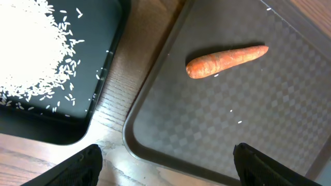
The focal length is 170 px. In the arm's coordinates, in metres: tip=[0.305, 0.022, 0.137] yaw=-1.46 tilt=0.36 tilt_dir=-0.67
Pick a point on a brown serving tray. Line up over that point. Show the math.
Brown serving tray: pixel (207, 130)
Where the gripper would land: (139, 97)
Gap right in the picture ~ 0.105 m
Gap up in the picture ~ -0.058 m
Picture right, in the arm's axes = (cos(yaw), sin(yaw)) = (cos(-1.46), sin(-1.46)) = (0.111, -0.994)
Picture up, in the arm's axes = (-sin(yaw), cos(yaw)) = (0.994, 0.111)
Move = gap right * picture right + gap up * picture up = 0.105 * (0.111, -0.994) + (-0.058) * (0.994, 0.111) = (-0.046, -0.111) m
Goal = tip + move = (0.305, 0.022) + (-0.046, -0.111) = (0.259, -0.089) m
Length of the move = sqrt((-0.046)**2 + (-0.111)**2) = 0.120 m
Lined up to begin with (within 0.02 m)? 0.120 >= 0.02, so no
